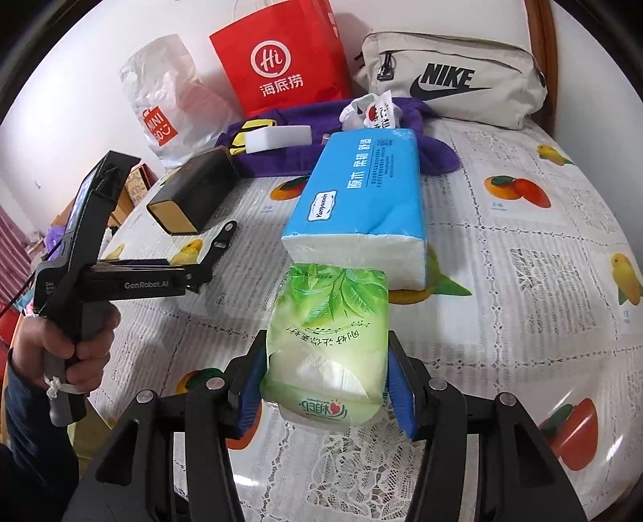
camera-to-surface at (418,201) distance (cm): 14.1
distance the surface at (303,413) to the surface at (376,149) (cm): 18.9
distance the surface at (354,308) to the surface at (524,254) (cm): 15.9
